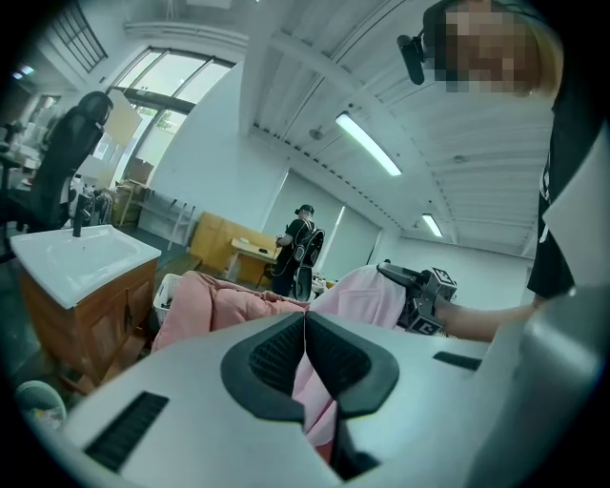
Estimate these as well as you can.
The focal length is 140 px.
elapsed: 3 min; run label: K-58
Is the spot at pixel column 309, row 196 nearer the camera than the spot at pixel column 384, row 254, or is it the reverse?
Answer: the spot at pixel column 309, row 196
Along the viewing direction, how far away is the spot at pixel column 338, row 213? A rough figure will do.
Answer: 3.8 metres
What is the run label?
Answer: The run label is K-58.
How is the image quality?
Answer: Hazy, with fisheye distortion and dark corners.
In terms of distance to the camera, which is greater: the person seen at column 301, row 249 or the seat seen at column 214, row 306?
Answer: the person
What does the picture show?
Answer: A gripper's black jaws face pink fabric in a bright, workshop-like room with two people and a sink.
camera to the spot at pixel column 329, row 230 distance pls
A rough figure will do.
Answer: 3.8 metres
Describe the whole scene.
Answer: A wide-angle view shows a large room with white walls, a ribbed ceiling and tall windows. Pink fabric lies in front of a gripper with black jaws, and a person with a blurred face stands close by on the right. A white sink on a wooden cabinet is on the left, and another person in dark clothes stands in the background.
